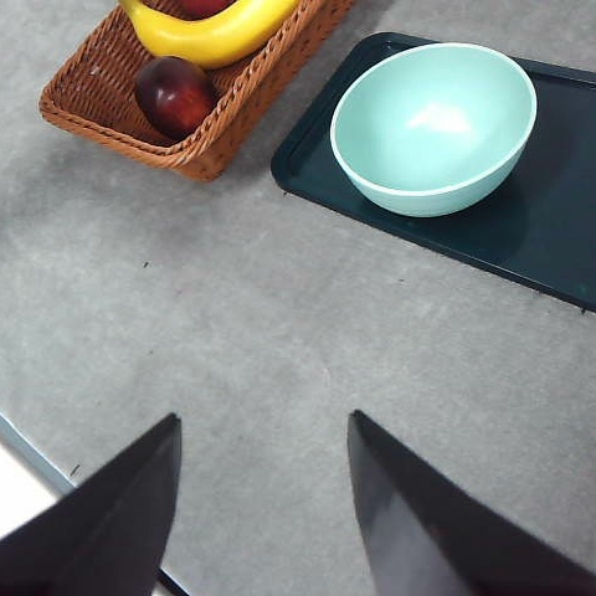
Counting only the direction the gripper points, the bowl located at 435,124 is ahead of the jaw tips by 307 mm.
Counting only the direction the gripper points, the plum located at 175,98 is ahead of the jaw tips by 358 mm.
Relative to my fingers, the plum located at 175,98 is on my left.
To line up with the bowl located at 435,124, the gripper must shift right.
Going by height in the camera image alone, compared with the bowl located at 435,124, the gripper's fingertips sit lower.
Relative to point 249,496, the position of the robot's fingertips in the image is higher.
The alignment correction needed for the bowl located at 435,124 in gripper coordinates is 121 mm to the right and 42 mm up.
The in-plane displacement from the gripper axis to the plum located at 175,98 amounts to 67 mm to the left and 58 mm up.
